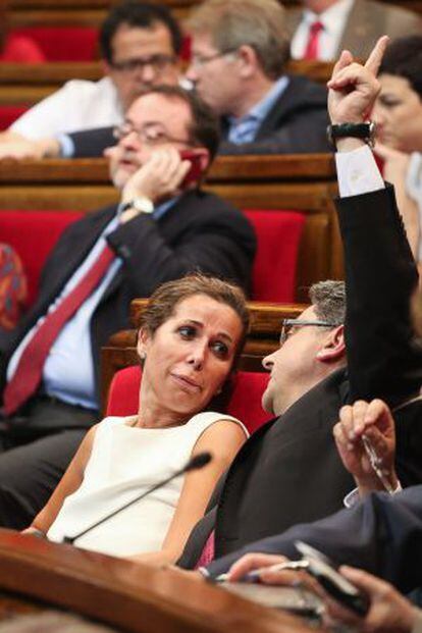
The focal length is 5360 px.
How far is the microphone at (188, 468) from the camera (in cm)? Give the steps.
Edges: (62, 542), (210, 455)
True size across the line of sight ≈ 27.5 cm
Size in the image = √((210 − 62)² + (542 − 455)²) = 172 px
Distance from the camera = focal length × true size / size in the image = 5360 × 27.5 / 172 = 857.0 cm
